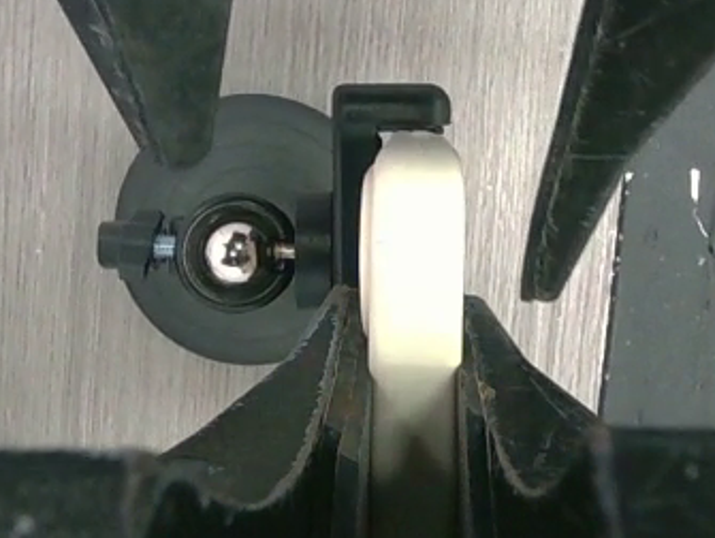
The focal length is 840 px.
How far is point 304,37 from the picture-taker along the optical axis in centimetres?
35.9

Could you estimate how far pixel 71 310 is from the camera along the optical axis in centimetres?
37.9

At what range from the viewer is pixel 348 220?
175mm

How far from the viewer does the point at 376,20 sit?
0.356m

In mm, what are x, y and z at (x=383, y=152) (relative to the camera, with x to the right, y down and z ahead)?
(4, -16, 112)

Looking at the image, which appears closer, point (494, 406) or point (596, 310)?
point (494, 406)

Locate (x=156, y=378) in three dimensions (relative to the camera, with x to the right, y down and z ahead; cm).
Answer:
(-8.7, 4.7, 38.0)

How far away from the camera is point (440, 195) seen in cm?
10.7

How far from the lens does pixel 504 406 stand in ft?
0.302

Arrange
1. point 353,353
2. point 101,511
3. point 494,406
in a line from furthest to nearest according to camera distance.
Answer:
point 353,353 → point 494,406 → point 101,511

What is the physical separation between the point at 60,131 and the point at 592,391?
10.18 inches

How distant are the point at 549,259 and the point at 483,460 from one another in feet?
0.153

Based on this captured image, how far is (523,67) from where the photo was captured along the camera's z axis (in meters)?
0.354

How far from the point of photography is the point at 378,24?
0.356 m

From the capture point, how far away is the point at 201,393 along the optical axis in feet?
1.246

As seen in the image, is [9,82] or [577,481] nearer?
[577,481]

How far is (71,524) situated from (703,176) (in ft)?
1.190

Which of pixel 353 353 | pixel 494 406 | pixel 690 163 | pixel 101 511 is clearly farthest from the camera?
pixel 690 163

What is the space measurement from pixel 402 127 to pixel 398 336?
7.4 centimetres

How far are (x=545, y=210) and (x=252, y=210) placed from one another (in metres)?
0.093

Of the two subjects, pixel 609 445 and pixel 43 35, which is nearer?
pixel 609 445

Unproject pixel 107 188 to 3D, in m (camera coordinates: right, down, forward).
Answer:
(-0.107, -0.035, 0.371)
